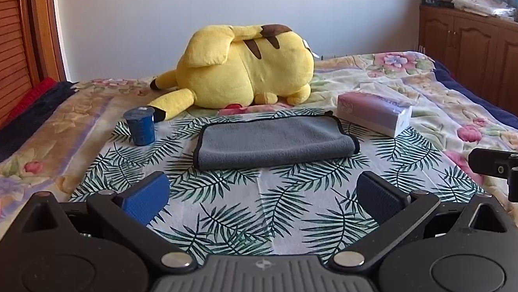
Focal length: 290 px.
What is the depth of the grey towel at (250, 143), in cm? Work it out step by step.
True size ≈ 28.7 cm
Endpoints: (195, 150), (347, 133)
Size in the image = √((347 - 195)² + (150 - 133)²) = 153 px
Depth = focal length × true size / size in the image = 290 × 28.7 / 153 = 54.4 cm
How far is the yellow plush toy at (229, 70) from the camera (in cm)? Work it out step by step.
True size ≈ 21.4 cm
Endpoints: (224, 25), (233, 103)
Size in the image = √((233 - 224)² + (103 - 25)²) = 79 px
Depth = focal length × true size / size in the image = 290 × 21.4 / 79 = 78.6 cm
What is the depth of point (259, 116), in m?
0.68
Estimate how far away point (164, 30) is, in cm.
170.3
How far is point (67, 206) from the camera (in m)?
0.08
